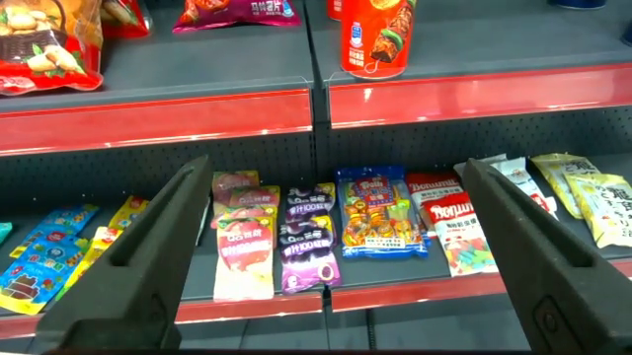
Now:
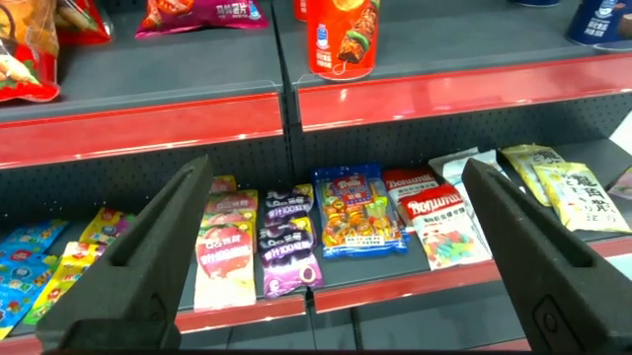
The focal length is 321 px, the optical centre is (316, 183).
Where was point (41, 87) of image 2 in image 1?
[86, 76]
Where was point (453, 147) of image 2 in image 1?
[480, 152]
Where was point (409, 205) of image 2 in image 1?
[432, 209]
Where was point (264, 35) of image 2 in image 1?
[296, 33]
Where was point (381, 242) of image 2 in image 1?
[402, 244]
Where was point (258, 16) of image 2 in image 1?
[291, 13]
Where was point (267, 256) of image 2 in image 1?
[286, 252]
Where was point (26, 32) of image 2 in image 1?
[75, 24]
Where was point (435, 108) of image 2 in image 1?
[463, 111]
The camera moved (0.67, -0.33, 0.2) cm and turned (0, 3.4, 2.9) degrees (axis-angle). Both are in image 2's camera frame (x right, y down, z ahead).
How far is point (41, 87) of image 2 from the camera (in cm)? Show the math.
Same point in image 1: (86, 76)
Lens distortion: small
Without the rotation = (86, 76) rotated by (0, -3.4, -2.9) degrees = (50, 84)
Disparity in x = 50 - 41 = 9 px, too small to triangulate
Depth ≈ 29.4 cm
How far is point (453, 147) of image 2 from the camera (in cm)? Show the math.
Same point in image 1: (480, 152)
Lens distortion: small
Without the rotation = (480, 152) rotated by (0, -3.4, -2.9) degrees = (455, 145)
Disparity in x = 455 - 453 = 2 px, too small to triangulate
Depth ≈ 81.0 cm
